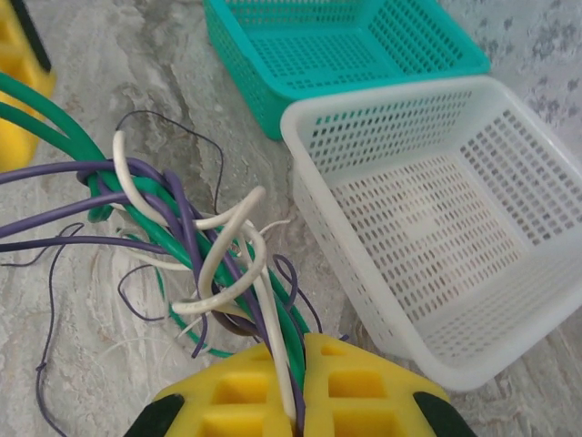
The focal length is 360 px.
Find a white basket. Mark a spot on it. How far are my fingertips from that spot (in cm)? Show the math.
Where the fingertips would meet: at (296, 353), depth ~ 9.3 cm
White basket: at (437, 193), depth ~ 46.3 cm
Ahead = object depth - fingertip depth = 46.3 - 9.3 = 37.0 cm
Right of the fingertips ~ 18.9 cm
Down from the fingertips ~ -6.9 cm
Total distance = sqrt(ahead**2 + right**2 + down**2) = sqrt(37.0**2 + 18.9**2 + (-6.9)**2) = 42.1 cm
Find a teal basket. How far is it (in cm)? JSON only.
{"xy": [289, 50], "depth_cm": 52.5}
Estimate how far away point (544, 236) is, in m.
0.45
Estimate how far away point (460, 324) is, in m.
0.34
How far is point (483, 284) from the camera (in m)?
0.41
